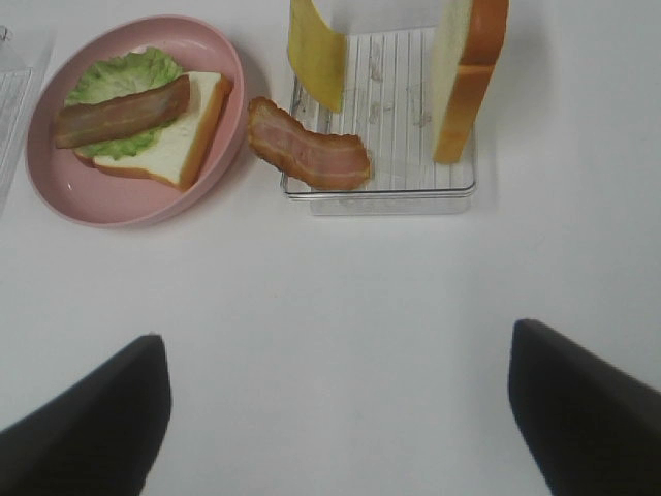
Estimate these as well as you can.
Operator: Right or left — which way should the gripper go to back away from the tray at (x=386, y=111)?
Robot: left
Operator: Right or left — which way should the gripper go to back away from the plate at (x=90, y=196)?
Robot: right
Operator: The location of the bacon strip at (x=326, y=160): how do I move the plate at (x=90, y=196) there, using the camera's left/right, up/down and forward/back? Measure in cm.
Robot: 20.6cm right; 2.5cm up; 5.3cm back
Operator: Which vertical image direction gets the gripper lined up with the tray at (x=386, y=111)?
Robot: up
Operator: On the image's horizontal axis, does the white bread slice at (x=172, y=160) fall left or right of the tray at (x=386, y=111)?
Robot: left
